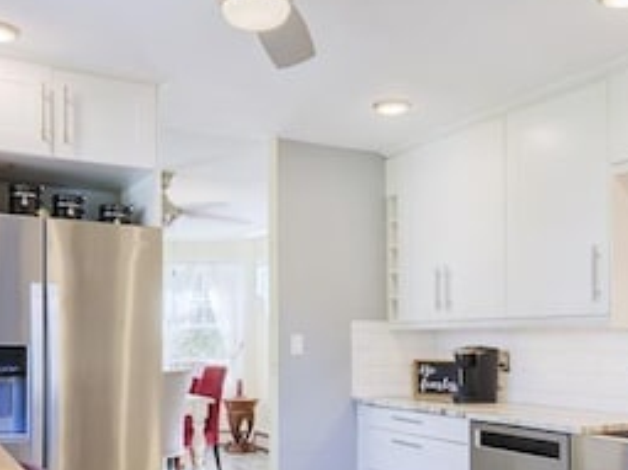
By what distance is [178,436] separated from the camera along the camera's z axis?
5.11m

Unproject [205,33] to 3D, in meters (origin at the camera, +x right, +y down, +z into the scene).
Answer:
(-0.40, -0.72, 2.85)

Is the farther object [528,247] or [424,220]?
[424,220]

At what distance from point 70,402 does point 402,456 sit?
71.5 inches

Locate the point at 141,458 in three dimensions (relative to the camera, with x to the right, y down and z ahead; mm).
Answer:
(-728, 944, 3059)

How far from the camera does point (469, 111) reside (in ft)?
12.7

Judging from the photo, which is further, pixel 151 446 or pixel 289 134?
pixel 289 134

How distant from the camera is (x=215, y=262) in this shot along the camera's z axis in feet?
28.1

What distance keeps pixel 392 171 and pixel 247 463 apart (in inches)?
140

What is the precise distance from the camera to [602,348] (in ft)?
11.7

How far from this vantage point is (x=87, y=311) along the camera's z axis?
119 inches

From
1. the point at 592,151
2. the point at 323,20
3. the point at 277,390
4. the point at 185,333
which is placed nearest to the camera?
the point at 323,20

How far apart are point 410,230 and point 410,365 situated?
83 cm

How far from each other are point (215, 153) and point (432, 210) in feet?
4.78

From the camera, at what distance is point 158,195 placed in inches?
132

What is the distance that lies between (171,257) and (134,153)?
5.29 meters

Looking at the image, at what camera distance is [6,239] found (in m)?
2.90

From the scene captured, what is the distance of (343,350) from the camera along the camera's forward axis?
171 inches

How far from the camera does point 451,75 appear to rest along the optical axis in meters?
3.35

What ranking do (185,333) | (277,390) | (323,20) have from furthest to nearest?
1. (185,333)
2. (277,390)
3. (323,20)

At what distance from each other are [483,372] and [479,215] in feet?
2.66

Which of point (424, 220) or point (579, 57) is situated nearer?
point (579, 57)

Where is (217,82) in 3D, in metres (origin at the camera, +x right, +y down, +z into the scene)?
(-0.43, -0.65, 3.40)
